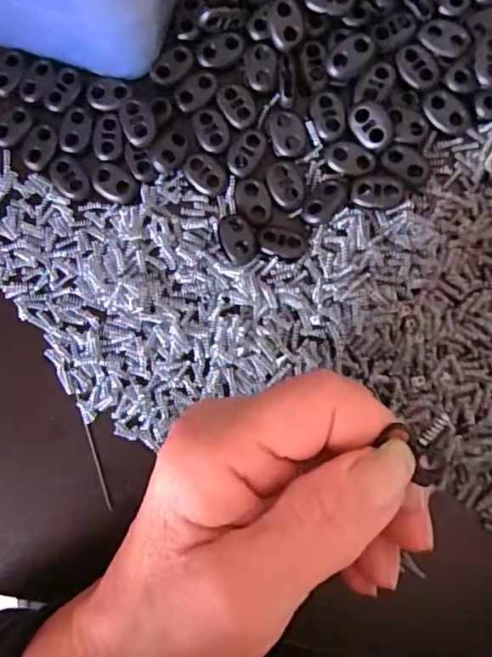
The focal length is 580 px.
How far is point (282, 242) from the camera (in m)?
0.242
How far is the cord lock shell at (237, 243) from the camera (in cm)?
24.5
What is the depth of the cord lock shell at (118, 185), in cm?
25.6
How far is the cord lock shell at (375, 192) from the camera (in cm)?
23.9
